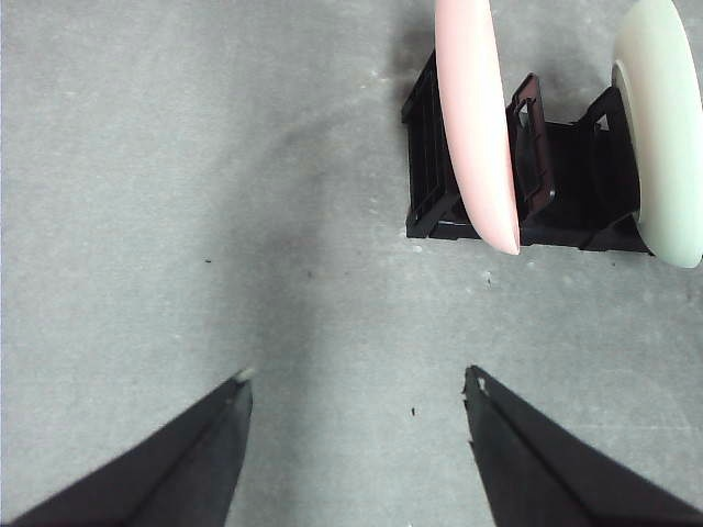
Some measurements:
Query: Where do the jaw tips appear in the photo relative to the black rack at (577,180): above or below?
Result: below
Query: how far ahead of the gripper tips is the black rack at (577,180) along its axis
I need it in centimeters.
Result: around 32.7 cm
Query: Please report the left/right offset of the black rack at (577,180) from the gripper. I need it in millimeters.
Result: 187 mm to the right
